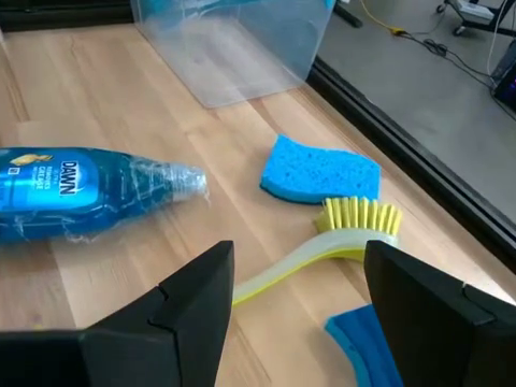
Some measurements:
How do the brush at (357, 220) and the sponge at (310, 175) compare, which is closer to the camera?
The brush is nearer the lens.
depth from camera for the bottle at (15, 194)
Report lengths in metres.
It's about 0.218 m away.
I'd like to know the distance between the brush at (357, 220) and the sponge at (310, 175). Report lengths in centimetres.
That's roughly 6.5 cm.
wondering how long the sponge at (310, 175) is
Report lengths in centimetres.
Around 10.3 cm, longest side.
